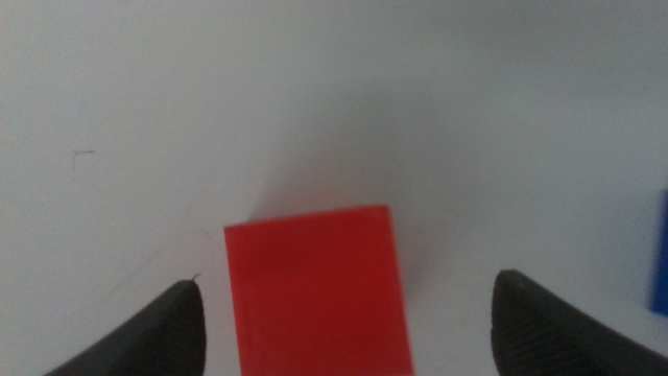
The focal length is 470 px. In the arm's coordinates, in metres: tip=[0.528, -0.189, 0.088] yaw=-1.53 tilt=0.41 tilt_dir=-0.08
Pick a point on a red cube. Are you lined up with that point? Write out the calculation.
Red cube: at (315, 287)
Spot straight below the gripper: (346, 283)
Gap right in the picture ≈ -0.010 m
Gap up in the picture ≈ -0.001 m
Picture right, in the arm's axes = (cos(yaw), sin(yaw)) = (cos(-1.53), sin(-1.53)) = (0.041, -0.999)
Picture up, in the arm's axes = (-sin(yaw), cos(yaw)) = (0.999, 0.041)
Move = gap right · picture right + gap up · picture up = -0.010 · (0.041, -0.999) + (-0.001) · (0.999, 0.041) = (-0.001, 0.010) m
Goal = tip + move = (0.528, -0.189) + (-0.001, 0.010) = (0.527, -0.179) m
Distance to move = √((-0.001)² + 0.010²) = 0.010 m
Lined up (within 0.02 m)? 0.010 < 0.02, so yes
